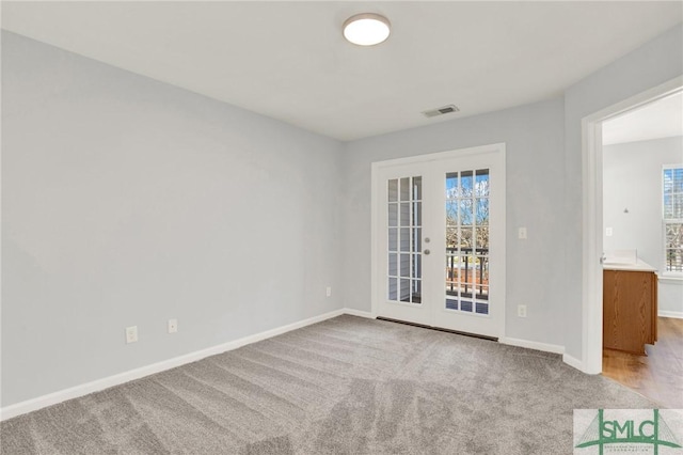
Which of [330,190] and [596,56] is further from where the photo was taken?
[330,190]

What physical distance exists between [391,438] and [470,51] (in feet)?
8.52

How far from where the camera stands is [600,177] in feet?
9.25

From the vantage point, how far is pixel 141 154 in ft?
9.21

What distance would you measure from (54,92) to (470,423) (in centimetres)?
353

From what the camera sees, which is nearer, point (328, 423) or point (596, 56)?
point (328, 423)

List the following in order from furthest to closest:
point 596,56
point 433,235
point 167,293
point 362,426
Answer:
point 433,235 → point 167,293 → point 596,56 → point 362,426

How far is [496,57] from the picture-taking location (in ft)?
8.26

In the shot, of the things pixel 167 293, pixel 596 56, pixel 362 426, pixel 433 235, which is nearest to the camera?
pixel 362 426

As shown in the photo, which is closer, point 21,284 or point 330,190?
point 21,284

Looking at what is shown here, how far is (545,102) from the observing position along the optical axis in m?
3.38

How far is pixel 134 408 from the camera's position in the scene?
2.30m

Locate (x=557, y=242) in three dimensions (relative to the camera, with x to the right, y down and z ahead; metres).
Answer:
(2.09, 0.15, 3.31)

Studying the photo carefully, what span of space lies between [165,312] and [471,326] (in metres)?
3.16

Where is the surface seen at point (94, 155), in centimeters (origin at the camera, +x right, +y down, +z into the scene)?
(-185, -54, 255)

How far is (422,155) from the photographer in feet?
13.8

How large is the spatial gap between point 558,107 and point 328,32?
8.00ft

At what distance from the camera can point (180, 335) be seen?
3.07m

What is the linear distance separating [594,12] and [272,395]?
3208mm

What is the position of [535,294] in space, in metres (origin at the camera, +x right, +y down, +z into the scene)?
(1.96, 0.68, 3.46)

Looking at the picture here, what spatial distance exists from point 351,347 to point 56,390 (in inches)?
92.6

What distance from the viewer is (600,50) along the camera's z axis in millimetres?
2428

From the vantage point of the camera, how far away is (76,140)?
2.46 metres
